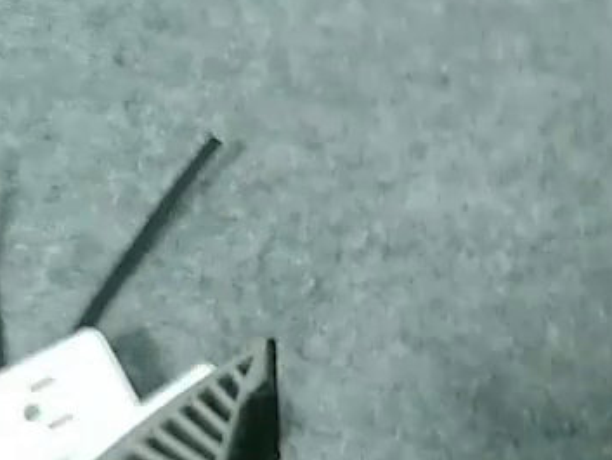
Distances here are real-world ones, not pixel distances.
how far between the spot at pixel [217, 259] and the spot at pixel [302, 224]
0.030 meters
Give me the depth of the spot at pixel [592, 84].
0.268 meters
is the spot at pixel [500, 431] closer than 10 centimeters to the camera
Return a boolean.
False
